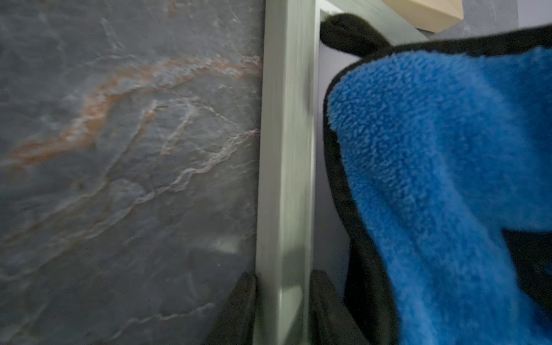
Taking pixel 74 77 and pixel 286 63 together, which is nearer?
pixel 74 77

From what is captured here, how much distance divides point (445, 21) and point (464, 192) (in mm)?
142

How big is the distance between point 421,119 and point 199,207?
0.288 ft

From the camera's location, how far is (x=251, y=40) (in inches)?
3.54

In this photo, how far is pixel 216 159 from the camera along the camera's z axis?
0.084 m

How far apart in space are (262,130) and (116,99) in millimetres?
53

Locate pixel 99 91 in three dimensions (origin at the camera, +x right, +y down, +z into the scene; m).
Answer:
(-0.058, -0.025, 0.066)

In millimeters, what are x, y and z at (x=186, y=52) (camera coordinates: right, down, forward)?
(-35, -44, 78)

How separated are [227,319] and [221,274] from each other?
20mm

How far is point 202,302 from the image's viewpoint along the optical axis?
82mm

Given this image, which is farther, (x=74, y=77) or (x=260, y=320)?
(x=260, y=320)

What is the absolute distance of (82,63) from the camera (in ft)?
0.210

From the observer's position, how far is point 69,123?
6.3 cm

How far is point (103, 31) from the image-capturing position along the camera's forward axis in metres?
0.066

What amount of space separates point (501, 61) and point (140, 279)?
14.4 cm

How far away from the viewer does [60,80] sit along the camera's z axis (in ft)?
0.202

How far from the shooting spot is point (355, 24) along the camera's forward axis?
9.9cm

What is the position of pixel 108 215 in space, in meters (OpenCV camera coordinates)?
(-0.056, 0.013, 0.068)

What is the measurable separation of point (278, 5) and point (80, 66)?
0.076 m

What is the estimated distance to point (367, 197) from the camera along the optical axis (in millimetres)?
87
